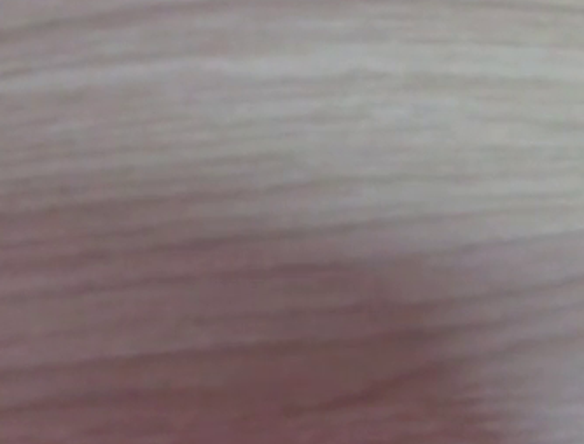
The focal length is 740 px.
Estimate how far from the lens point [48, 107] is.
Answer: 8.9 cm.
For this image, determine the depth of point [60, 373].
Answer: 8.9 cm.
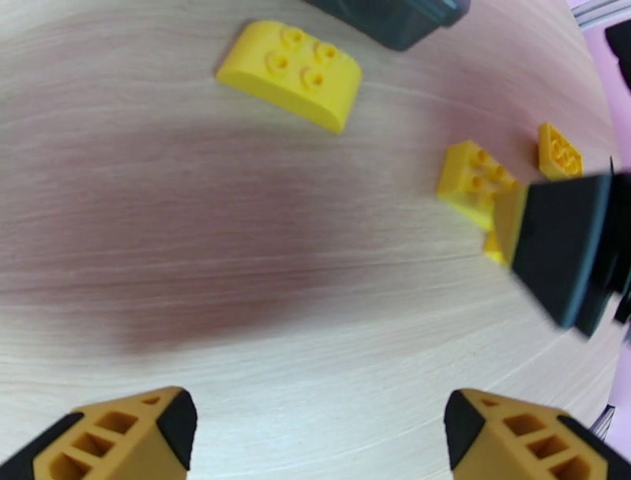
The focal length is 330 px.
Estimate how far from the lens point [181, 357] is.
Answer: 12.4 cm.
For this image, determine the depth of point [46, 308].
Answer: 10.3 cm.
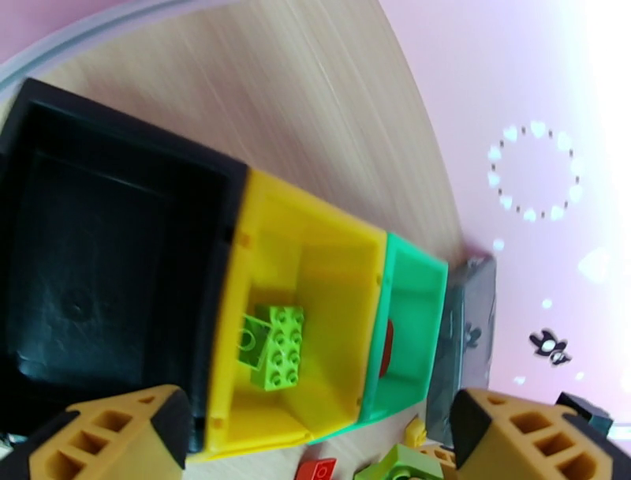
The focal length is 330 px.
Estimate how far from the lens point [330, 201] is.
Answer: 30.9 cm.
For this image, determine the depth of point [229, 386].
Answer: 14.2 cm.
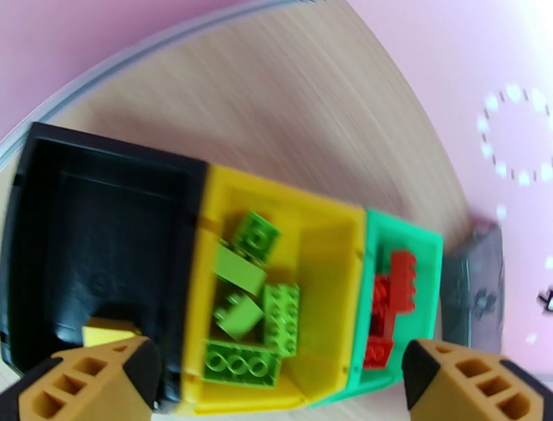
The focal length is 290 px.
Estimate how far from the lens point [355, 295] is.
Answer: 20.3 cm.
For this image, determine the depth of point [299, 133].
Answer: 29.1 cm.
